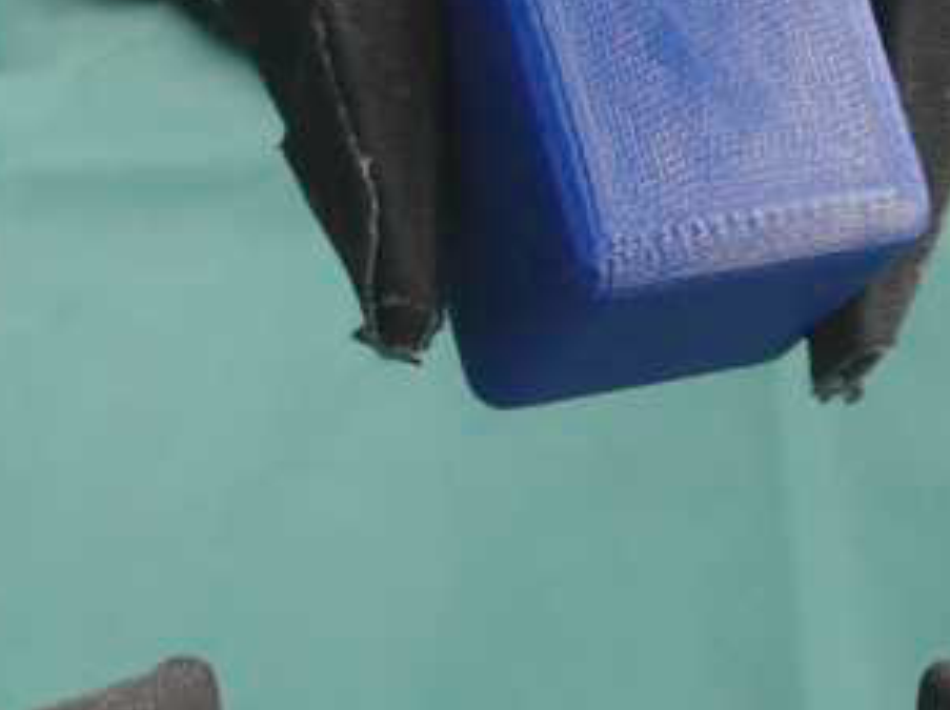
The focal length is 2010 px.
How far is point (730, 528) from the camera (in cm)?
54.7
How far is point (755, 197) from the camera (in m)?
0.158
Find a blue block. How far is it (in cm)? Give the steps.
Location: (683, 140)
Edges: (459, 143), (913, 143)
Apparent span = 913 − 459 = 454 px
Real span ≈ 3.7 cm
Depth = focal length × real span ÷ apparent span = 2010 × 3.7 ÷ 454 = 16.4 cm
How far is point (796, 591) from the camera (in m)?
0.535
